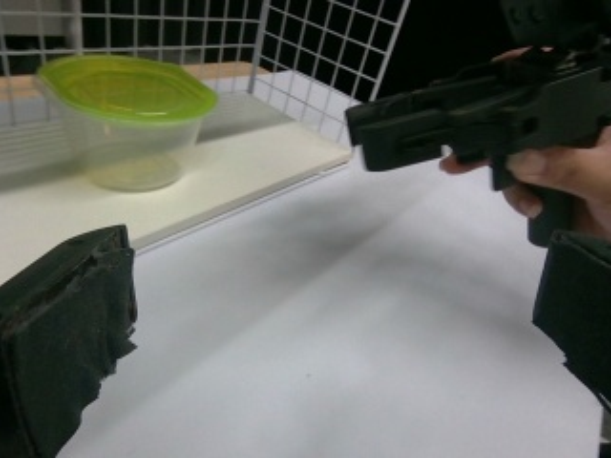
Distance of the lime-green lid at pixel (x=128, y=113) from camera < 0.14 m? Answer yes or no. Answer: No
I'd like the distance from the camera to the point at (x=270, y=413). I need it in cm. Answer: I'd say 19.9 cm.
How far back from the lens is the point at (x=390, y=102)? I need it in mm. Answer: 247 mm, roughly.
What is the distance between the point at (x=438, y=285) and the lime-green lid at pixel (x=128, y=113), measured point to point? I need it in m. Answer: approx 0.243 m
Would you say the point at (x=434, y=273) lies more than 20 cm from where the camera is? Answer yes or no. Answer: Yes
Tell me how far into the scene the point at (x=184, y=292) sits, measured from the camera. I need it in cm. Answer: Roughly 24.3 cm.
